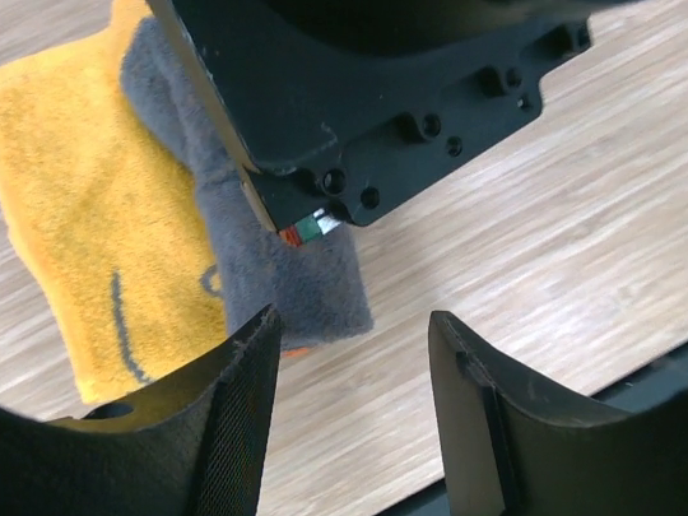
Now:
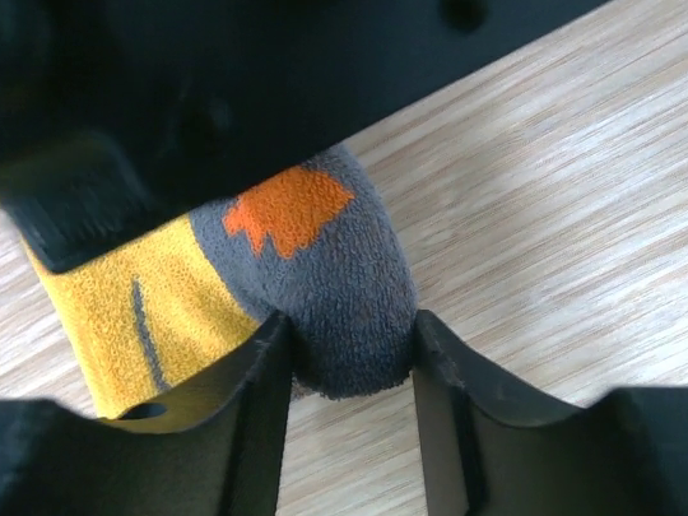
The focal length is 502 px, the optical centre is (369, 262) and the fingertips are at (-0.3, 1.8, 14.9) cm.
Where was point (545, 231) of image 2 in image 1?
[448, 246]
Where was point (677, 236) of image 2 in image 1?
[534, 250]
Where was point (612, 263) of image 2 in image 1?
[493, 268]
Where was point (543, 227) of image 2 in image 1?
[446, 243]
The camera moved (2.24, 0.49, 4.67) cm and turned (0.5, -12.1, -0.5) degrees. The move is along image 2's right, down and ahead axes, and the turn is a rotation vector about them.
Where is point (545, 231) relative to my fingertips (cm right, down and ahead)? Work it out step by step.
In image 1: (448, 246)
Lens distortion: small
With the camera's turn undone = (448, 246) rotated by (-0.5, 12.1, 0.5) degrees = (562, 251)
Disparity in y = 251 - 231 = 20 px
Pixels from centre = 251 - 262 = -11 px
Depth = (focal length × move down - pixels from centre × move ahead) / disparity = (502 × 0.49 - (-11) × 4.67) / 20 = (245.98 - (-51.37)) / 20 = 297.35 / 20 = 14.9 cm
Right of the camera = (x - centre x) × depth / focal length = (545 - 369) × 14.9 / 502 = 5.2 cm
Down from the camera = (y - centre y) × depth / focal length = (231 - 262) × 14.9 / 502 = -0.9 cm
Offset = (right, down, depth) - fingertips = (5.2, -0.9, 14.9) - (-0.3, 1.8, 14.9) = (5.5, -2.7, 0.0) cm
If I closed now, would that point be between the fingertips? no
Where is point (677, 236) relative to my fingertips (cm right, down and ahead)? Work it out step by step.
In image 1: (534, 250)
Lens distortion: small
With the camera's turn undone = (534, 250) rotated by (-0.5, 12.1, 0.5) degrees = (662, 255)
Disparity in y = 255 - 236 = 19 px
Pixels from centre = 255 - 262 = -7 px
Depth = (focal length × move down - pixels from centre × move ahead) / disparity = (502 × 0.49 - (-7) × 4.67) / 19 = (245.98 - (-32.69)) / 19 = 278.67 / 19 = 14.7 cm
Right of the camera = (x - centre x) × depth / focal length = (677 - 369) × 14.7 / 502 = 9.0 cm
Down from the camera = (y - centre y) × depth / focal length = (236 - 262) × 14.7 / 502 = -0.8 cm
Offset = (right, down, depth) - fingertips = (9.0, -0.8, 14.7) - (-0.3, 1.8, 14.9) = (9.3, -2.6, -0.2) cm
If I closed now, would that point be between the fingertips? no
